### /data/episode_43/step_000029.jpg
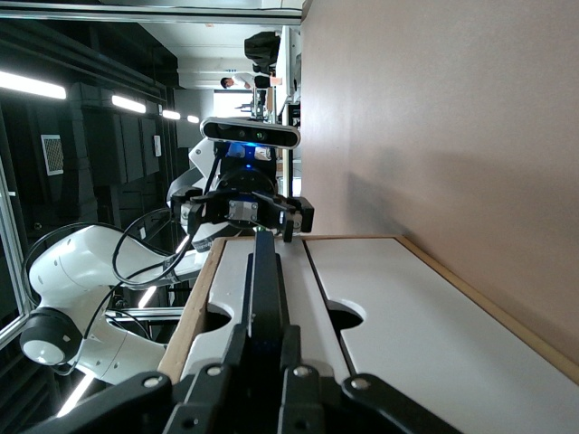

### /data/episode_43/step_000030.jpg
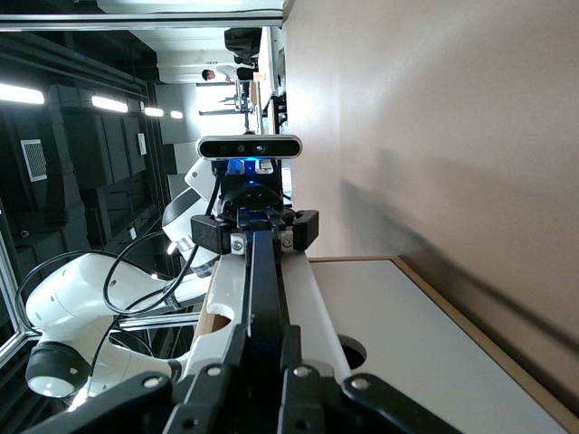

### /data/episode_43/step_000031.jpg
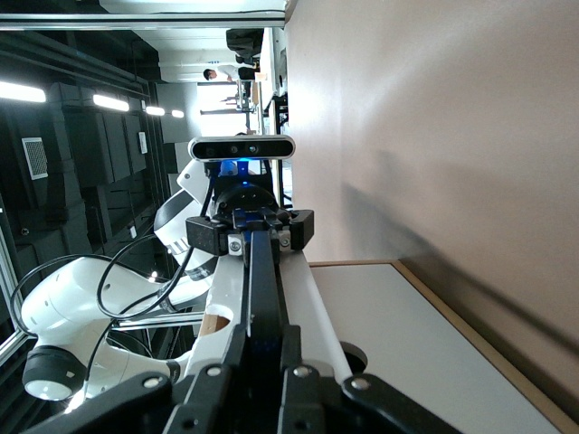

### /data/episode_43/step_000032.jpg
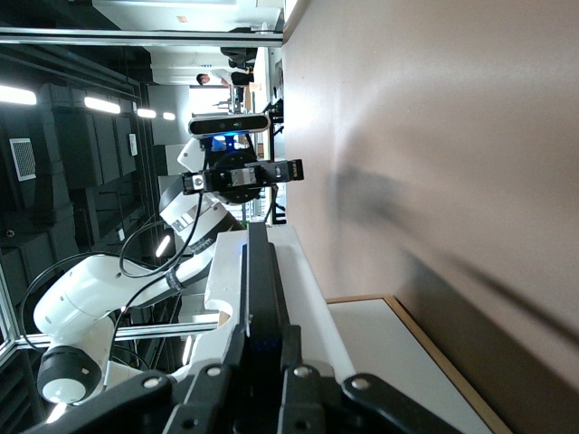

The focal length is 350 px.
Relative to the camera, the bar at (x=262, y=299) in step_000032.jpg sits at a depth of 16.2 centimeters.
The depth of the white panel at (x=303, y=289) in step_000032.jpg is 21.8 centimeters.
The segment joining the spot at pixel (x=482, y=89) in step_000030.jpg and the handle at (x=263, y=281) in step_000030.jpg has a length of 19.7 centimeters.
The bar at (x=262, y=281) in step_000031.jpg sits 17.8 centimeters from the camera.
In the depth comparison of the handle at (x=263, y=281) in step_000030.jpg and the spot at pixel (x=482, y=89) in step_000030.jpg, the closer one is the handle at (x=263, y=281) in step_000030.jpg.
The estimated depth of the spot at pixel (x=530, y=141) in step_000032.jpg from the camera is 21.1 centimeters.
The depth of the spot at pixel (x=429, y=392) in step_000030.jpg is 20.9 centimeters.
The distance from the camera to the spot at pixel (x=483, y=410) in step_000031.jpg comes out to 20.2 centimeters.
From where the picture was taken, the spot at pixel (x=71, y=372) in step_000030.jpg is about 52.5 centimeters away.
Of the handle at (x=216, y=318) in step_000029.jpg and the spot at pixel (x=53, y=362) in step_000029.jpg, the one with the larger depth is the spot at pixel (x=53, y=362) in step_000029.jpg.
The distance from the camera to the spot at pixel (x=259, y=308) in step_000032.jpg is 15.5 centimeters.
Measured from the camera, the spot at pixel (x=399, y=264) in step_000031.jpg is 40.0 centimeters away.
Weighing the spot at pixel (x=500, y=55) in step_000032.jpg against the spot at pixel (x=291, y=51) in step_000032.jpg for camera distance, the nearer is the spot at pixel (x=500, y=55) in step_000032.jpg.
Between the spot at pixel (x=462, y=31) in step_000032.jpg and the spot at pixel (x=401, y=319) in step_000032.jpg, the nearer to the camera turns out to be the spot at pixel (x=462, y=31) in step_000032.jpg.
